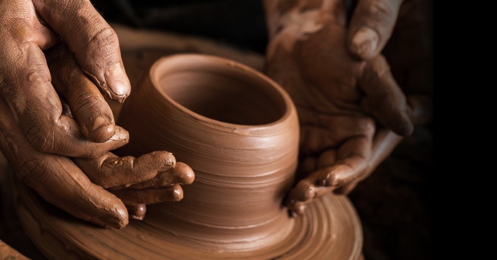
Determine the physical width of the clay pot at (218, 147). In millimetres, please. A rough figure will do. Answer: Approx. 141 mm.
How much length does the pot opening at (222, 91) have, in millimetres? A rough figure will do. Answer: Approx. 98 mm.
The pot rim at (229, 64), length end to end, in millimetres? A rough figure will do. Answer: Approx. 107 mm.
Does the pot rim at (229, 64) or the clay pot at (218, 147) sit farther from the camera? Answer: The pot rim.
